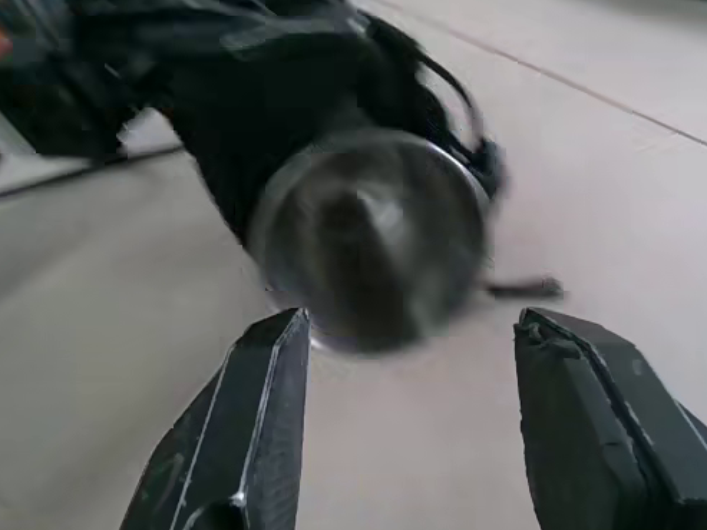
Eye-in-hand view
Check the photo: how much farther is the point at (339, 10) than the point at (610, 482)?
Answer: Measured from the camera, the point at (339, 10) sits behind the point at (610, 482) by 0.076 m.
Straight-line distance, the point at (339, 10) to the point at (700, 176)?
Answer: The 3D distance between the point at (339, 10) and the point at (700, 176) comes to 0.193 m.
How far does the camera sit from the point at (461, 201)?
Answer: The depth at the point at (461, 201) is 0.142 m.
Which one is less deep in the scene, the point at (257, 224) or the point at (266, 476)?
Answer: Comparing the point at (257, 224) with the point at (266, 476), the nearer to the camera is the point at (266, 476).
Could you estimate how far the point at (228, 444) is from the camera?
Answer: The z-distance from the camera to the point at (228, 444) is 0.063 m.
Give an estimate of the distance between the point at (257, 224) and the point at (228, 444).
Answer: The 3D distance between the point at (257, 224) and the point at (228, 444) comes to 0.080 m.
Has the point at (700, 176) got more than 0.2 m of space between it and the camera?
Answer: yep
